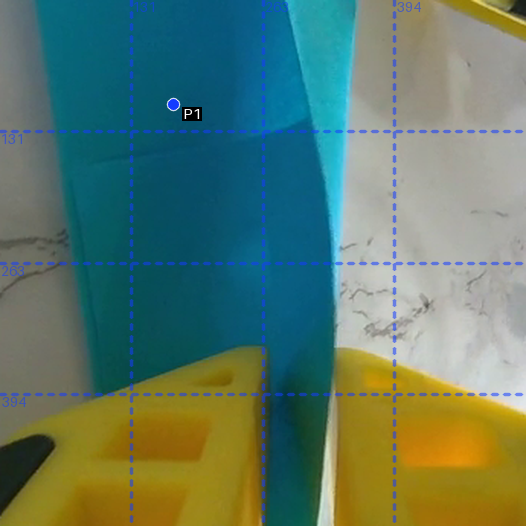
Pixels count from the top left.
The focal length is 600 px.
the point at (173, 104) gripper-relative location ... 2.0 centimetres to the left, then 3.9 centimetres up, then 1.9 centimetres forward
